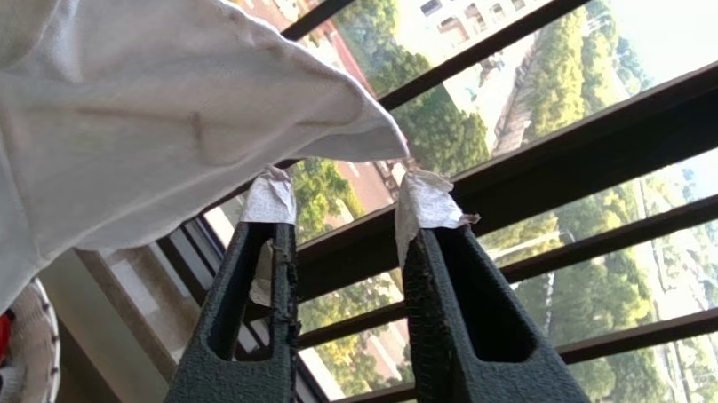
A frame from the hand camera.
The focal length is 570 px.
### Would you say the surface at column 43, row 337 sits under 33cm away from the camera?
No.

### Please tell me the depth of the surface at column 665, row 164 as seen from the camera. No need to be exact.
62cm.

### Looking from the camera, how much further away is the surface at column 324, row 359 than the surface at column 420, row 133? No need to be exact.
19cm.

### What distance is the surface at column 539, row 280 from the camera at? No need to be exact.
74cm.

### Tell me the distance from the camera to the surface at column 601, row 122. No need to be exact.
62cm.

